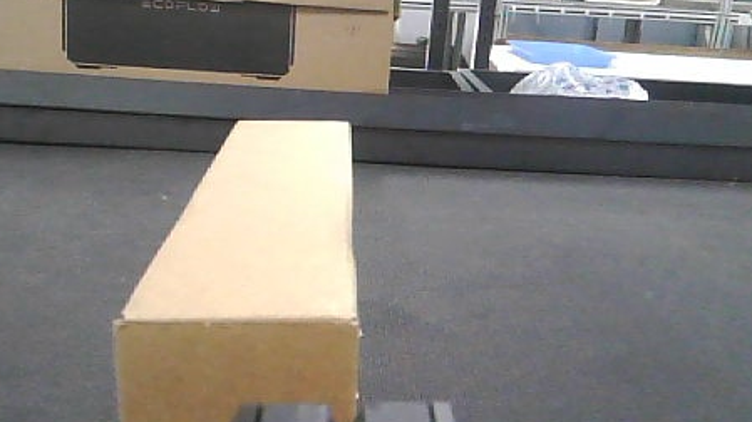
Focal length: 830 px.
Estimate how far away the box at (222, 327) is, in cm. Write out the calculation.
Actual span: about 5.4 cm
Endpoints: (114, 332), (356, 321)
Span in the image = sqrt((356 - 114)^2 + (332 - 321)^2) = 242 px
Distance from the camera = focal length * actual span / span in the image = 830 * 5.4 / 242 = 18.5 cm
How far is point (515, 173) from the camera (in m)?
0.907
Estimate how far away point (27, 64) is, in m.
0.875
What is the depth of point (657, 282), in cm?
63.3
